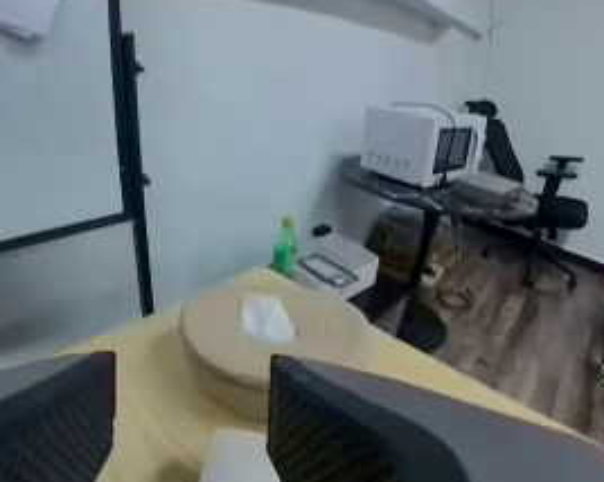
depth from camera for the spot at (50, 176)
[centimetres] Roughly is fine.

43

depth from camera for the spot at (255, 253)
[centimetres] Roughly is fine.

136

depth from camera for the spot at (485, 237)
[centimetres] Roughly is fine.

272

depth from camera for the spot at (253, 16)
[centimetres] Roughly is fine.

96

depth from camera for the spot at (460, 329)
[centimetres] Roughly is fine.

179

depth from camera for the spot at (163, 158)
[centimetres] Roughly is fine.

90

